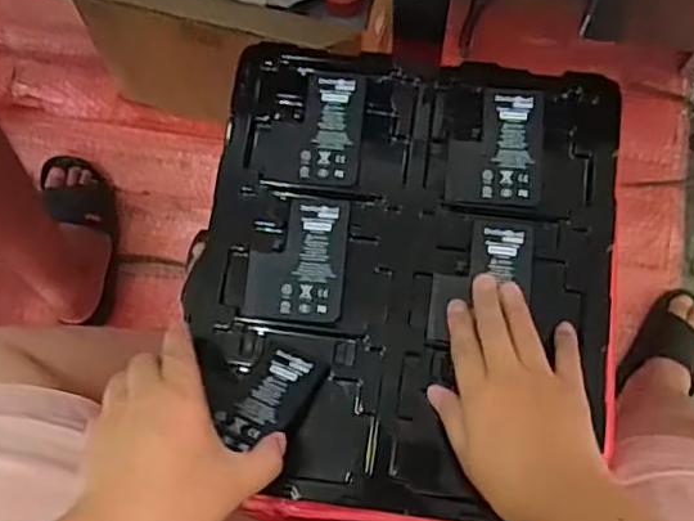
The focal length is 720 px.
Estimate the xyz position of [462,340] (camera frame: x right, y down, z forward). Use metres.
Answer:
(0.073, 0.051, 0.454)

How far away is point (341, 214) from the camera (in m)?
0.51

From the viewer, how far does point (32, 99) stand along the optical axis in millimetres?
1044

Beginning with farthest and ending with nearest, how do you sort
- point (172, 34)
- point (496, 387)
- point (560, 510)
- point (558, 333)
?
point (172, 34)
point (558, 333)
point (496, 387)
point (560, 510)

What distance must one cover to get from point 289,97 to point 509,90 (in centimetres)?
16.1

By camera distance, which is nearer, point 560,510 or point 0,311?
point 560,510

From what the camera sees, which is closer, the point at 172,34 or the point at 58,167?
the point at 172,34

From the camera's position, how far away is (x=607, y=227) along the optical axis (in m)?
0.50

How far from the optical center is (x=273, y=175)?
51.3cm

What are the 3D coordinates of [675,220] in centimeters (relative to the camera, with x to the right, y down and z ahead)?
(46.5, -5.6, 101.3)

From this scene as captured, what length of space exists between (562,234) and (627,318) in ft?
1.81

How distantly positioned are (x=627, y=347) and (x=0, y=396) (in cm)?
79.7

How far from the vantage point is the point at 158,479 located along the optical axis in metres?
0.35

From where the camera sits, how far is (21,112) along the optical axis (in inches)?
41.32

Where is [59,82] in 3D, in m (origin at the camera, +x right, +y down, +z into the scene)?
(-0.413, -0.255, 1.042)

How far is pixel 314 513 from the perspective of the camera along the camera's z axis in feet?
1.50

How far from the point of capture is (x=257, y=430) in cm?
43.5

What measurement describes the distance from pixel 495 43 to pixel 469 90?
564 millimetres

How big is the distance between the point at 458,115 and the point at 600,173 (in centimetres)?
10.9

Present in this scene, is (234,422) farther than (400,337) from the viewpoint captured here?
No

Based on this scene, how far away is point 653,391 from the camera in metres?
0.86

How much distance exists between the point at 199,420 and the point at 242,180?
0.19m

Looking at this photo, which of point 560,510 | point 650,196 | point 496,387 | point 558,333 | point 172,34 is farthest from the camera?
point 650,196
